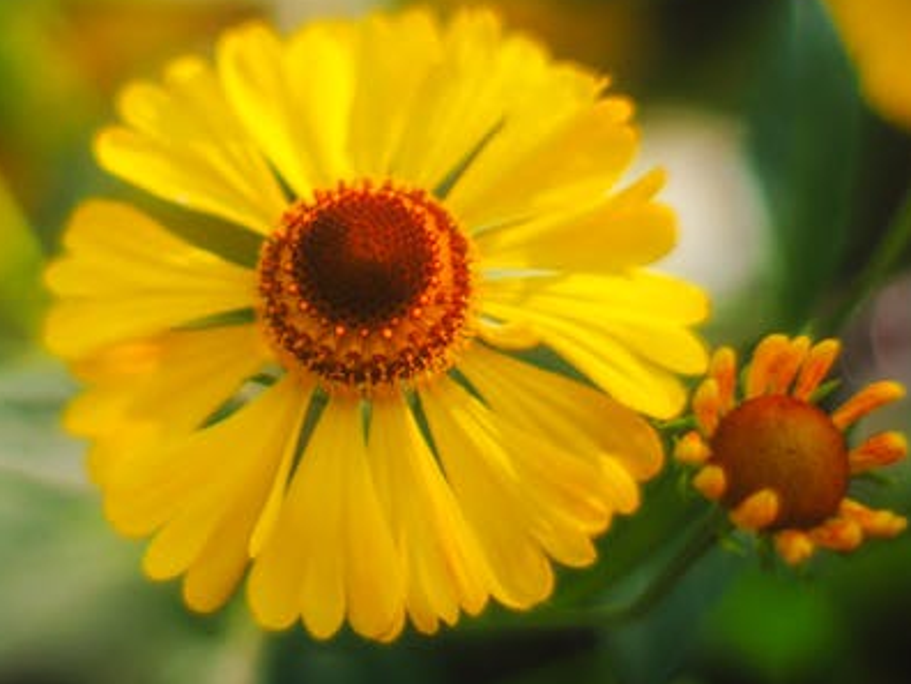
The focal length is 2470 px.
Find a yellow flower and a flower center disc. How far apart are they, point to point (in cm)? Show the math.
Yellow flower: at (373, 321), depth ≈ 17.7 cm
Flower center disc: at (366, 286), depth ≈ 17.5 cm
Offset across the image ≈ 0.2 cm
Depth offset = 17.7 − 17.5 = 0.2 cm
Distance = √(offset across the image² + depth offset²) = √(0.2² + 0.2²) = 0.3 cm
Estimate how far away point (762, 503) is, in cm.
15.5
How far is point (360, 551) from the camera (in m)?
0.166
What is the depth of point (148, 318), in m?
0.173
